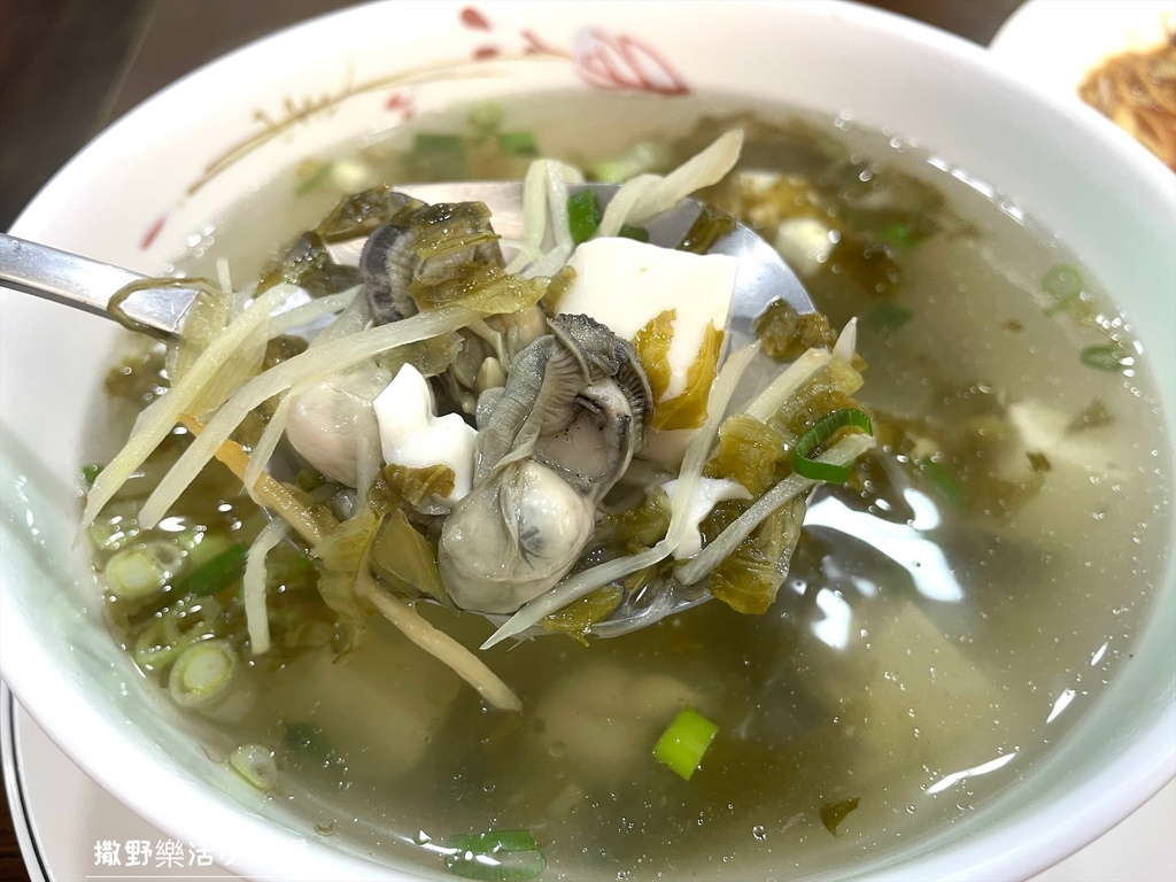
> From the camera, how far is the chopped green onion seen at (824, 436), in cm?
Roughly 15.8 centimeters
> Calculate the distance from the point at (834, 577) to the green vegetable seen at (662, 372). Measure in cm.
Roughly 4.3 centimeters
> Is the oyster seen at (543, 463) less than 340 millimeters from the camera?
Yep
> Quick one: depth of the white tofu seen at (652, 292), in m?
Roughly 0.163 meters
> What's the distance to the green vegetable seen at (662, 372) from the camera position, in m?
Roughly 0.153 meters
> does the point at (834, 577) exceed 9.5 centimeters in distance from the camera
Yep
